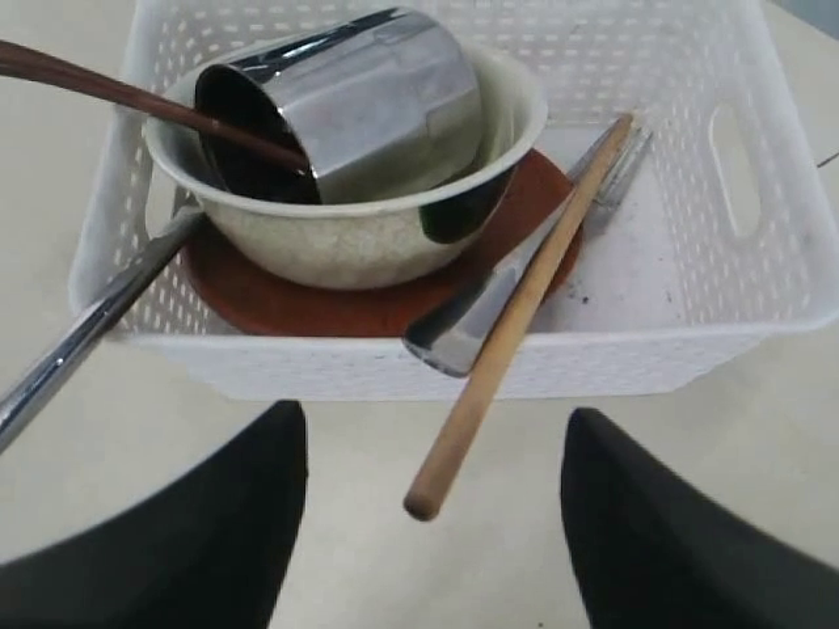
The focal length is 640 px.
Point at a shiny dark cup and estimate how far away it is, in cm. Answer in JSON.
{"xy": [355, 92], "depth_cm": 19.2}
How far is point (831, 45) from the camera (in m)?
0.33
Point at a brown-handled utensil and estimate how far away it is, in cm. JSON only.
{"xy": [119, 92], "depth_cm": 19.5}
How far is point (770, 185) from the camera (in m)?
0.21
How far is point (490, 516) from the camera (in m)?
0.24
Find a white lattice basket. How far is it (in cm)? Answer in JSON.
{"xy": [774, 172], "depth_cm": 20.7}
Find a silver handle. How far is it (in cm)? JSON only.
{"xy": [79, 341], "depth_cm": 16.0}
